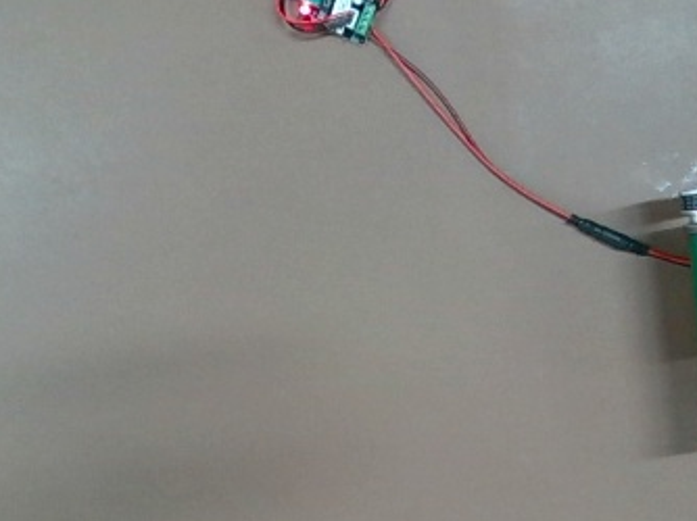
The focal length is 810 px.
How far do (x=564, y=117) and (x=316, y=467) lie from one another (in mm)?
313

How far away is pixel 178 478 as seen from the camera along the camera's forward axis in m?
0.614

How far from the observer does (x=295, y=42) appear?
570mm

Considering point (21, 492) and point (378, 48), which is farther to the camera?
point (21, 492)

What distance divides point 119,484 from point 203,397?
98mm

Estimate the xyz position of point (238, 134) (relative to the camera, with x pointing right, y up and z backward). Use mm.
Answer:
(-77, 89, -580)

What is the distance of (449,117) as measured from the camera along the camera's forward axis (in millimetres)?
569

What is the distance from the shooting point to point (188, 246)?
59.2cm

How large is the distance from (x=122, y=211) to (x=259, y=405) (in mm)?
174

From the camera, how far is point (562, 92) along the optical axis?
56.2cm

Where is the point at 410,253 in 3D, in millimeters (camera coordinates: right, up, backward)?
(44, 5, -582)

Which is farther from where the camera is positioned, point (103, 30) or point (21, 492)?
point (21, 492)

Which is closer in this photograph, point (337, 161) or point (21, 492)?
point (337, 161)

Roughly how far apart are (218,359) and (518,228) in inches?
9.43

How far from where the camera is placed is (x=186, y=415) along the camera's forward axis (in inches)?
23.90

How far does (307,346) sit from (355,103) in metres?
0.179

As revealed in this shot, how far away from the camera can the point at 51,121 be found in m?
0.587

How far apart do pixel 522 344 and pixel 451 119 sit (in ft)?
0.556

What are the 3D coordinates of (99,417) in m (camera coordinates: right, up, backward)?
(-0.189, -0.120, -0.612)

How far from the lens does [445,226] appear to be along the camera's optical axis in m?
0.578

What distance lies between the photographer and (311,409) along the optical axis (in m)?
0.600
